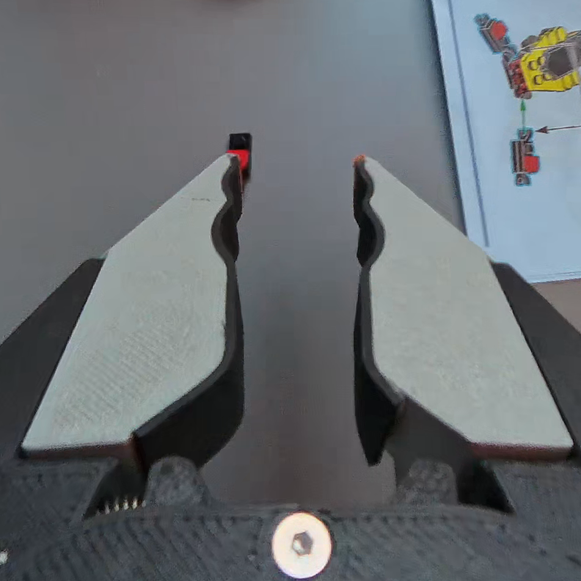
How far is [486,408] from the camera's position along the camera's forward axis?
71 mm

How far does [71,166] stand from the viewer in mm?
197

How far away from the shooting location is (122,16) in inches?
7.77

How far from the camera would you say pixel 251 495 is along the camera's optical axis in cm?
17.6

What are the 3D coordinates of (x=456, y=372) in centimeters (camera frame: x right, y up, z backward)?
(2.4, -1.1, -7.5)

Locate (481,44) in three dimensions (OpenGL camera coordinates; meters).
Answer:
(0.069, 0.089, -0.164)

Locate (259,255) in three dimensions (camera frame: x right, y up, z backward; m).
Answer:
(-0.011, 0.014, -0.180)

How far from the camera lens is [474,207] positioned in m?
0.165

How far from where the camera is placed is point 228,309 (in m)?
0.085

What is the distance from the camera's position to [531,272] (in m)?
0.162

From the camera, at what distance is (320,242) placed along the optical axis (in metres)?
0.176

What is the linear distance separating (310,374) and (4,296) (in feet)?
0.407

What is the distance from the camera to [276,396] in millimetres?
177
